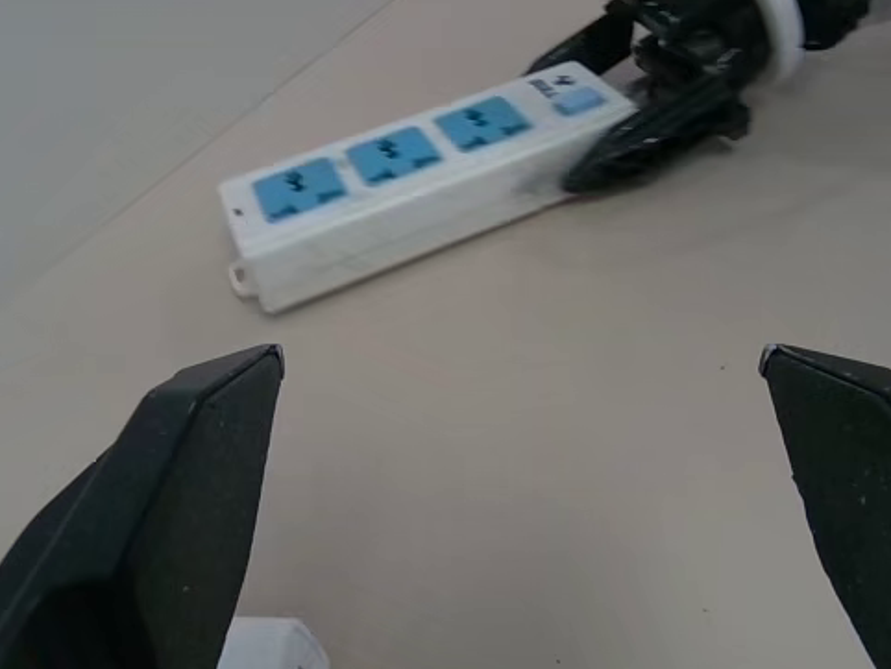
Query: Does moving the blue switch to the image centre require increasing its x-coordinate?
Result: yes
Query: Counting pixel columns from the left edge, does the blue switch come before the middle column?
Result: yes
